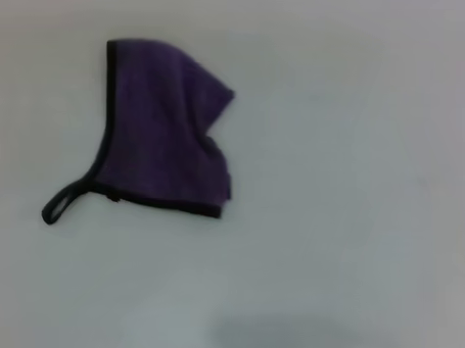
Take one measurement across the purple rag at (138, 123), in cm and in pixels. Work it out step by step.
True size: about 13.4 cm
Endpoints: (136, 202), (141, 40)
Size in pixels = sqrt((141 - 136)^2 + (202 - 40)^2) = 162 px
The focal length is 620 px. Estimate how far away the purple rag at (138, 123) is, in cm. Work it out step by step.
Distance = focal length * true size / size in pixels = 620 * 13.4 / 162 = 51.3 cm
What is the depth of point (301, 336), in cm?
47.4
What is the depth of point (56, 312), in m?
0.48
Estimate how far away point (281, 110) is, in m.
0.51
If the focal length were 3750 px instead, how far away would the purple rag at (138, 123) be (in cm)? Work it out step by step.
Distance = focal length * true size / size in pixels = 3750 * 13.4 / 162 = 310.2 cm
